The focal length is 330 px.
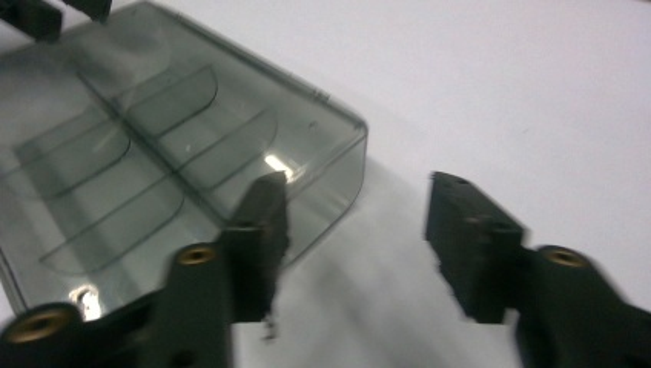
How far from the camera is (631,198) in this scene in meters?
0.163

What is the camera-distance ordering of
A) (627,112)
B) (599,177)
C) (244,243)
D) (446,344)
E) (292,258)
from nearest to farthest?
1. (244,243)
2. (446,344)
3. (292,258)
4. (599,177)
5. (627,112)

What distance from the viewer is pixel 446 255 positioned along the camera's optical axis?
0.089 metres

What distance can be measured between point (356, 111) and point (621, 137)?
151 millimetres

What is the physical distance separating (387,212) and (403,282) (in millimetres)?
36

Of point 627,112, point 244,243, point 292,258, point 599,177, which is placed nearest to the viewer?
point 244,243

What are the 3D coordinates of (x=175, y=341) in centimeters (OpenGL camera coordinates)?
(-2.1, -2.3, -4.8)

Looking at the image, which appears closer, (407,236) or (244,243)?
(244,243)

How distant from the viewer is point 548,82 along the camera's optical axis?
0.722ft

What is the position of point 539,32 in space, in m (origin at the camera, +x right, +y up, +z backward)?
(0.167, 0.118, -0.258)

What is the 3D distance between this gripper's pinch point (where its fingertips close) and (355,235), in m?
0.049

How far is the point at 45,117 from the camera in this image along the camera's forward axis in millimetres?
223

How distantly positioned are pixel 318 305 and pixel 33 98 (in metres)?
0.254

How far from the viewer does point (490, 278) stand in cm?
7.3

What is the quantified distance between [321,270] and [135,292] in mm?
81

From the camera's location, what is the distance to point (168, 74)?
9.63 inches

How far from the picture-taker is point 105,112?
22.1 cm

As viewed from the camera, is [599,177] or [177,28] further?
[177,28]

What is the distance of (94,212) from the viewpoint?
6.68 inches

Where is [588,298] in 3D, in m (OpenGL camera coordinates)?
(0.045, -0.020, -0.057)

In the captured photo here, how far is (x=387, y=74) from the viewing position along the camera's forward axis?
9.17 inches

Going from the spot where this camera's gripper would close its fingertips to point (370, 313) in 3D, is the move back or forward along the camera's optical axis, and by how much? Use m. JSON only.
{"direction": "forward", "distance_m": 0.023}

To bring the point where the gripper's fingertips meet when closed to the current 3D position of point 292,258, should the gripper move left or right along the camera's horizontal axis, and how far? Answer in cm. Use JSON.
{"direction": "left", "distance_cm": 2.3}

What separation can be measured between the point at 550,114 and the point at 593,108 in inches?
1.11

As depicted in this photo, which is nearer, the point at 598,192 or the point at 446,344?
the point at 446,344

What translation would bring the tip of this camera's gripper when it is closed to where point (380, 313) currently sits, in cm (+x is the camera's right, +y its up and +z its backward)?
(1.4, -4.6, -2.3)

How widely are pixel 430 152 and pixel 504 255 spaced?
0.122 meters
